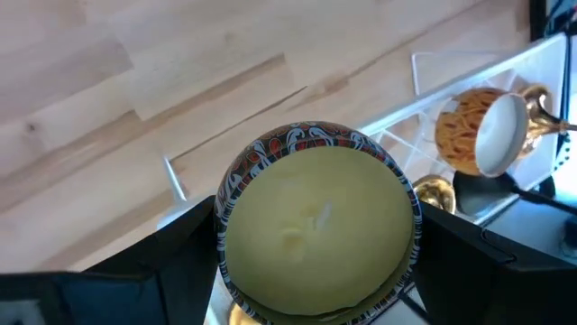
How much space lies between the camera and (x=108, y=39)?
0.794 ft

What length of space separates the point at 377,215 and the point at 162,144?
0.24 metres

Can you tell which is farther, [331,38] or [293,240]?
[331,38]

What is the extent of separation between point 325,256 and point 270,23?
0.875 ft

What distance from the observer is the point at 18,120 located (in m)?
0.23

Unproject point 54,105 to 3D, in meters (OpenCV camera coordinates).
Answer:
(-0.190, -0.047, 0.238)

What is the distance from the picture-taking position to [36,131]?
9.35 inches

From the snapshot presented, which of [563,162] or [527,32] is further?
[563,162]

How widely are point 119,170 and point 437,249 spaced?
27.3 centimetres

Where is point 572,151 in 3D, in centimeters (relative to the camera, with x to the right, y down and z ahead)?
(56.6, -2.1, 57.7)

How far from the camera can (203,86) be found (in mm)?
282

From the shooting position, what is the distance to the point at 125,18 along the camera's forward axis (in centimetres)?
24.3

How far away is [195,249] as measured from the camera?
7.6cm

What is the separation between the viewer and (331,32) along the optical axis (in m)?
0.32

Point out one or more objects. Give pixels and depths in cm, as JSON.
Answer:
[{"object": "tin", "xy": [317, 225], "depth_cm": 8.4}]

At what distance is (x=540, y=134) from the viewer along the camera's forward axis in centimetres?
25.1

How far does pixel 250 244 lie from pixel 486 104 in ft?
0.60

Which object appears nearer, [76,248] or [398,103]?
[76,248]
